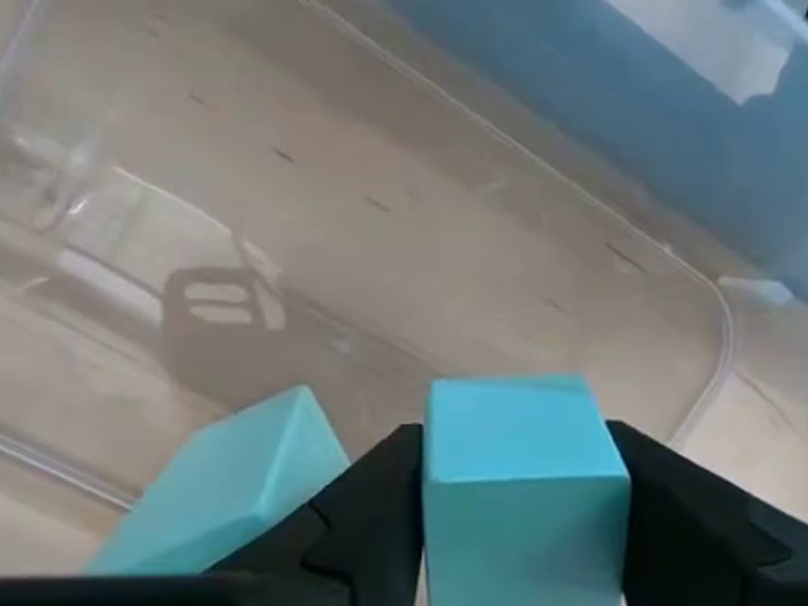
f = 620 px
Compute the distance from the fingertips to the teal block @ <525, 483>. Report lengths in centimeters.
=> 2.5
